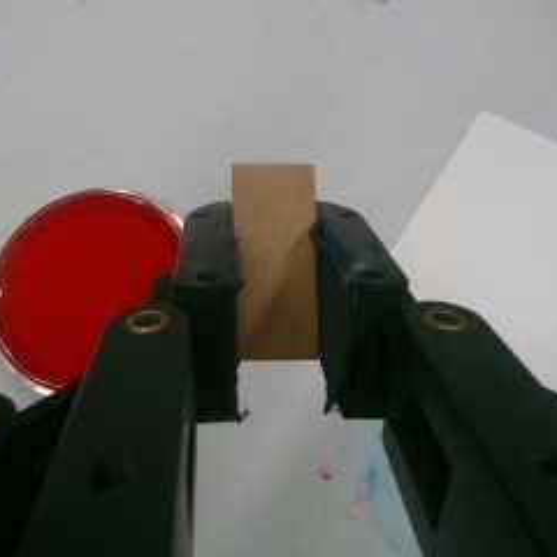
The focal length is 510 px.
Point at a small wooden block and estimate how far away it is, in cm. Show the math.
Pixel: (272, 186)
Endpoints: (273, 165), (277, 357)
Size in the image = √((277 − 273)² + (357 − 165)²) = 192 px
True size ≈ 3.9 cm
Depth = focal length × true size ÷ size in the image = 510 × 3.9 ÷ 192 = 10.4 cm
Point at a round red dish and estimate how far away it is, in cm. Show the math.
Pixel: (84, 254)
Endpoints: (4, 356), (138, 198)
Size in the image = √((138 − 4)² + (356 − 198)²) = 207 px
True size ≈ 7.3 cm
Depth = focal length × true size ÷ size in the image = 510 × 7.3 ÷ 207 = 18.0 cm
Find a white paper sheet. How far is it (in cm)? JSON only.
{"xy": [541, 242], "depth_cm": 19.0}
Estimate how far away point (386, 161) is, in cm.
20.4
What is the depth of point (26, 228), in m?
0.185
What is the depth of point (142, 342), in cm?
7.3
